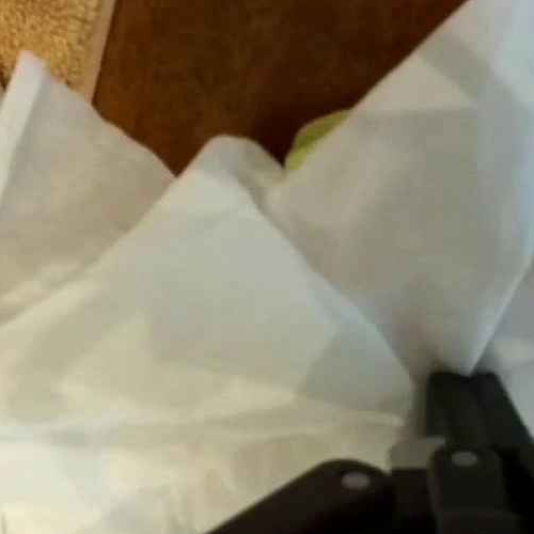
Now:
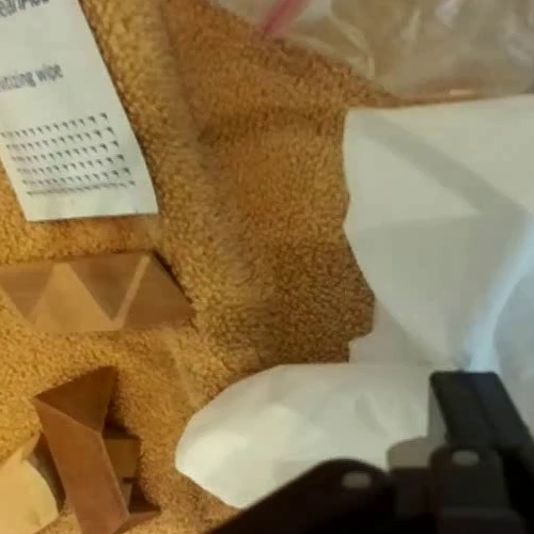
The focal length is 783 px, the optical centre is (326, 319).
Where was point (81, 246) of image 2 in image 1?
out of view
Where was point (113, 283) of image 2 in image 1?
out of view
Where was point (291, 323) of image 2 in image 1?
out of view
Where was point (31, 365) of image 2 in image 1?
out of view
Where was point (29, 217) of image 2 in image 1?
out of view
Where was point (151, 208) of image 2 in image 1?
out of view
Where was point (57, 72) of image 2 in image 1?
out of view
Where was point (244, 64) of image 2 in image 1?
out of view
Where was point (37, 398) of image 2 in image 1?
out of view
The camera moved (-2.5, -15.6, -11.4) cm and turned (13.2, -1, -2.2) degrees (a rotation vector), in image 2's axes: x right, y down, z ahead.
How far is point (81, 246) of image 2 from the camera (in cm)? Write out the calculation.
In image 1: out of view, so can't triangulate
Depth ~ 24.2 cm
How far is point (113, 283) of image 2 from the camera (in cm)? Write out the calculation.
In image 1: out of view, so can't triangulate
Depth ~ 22.4 cm
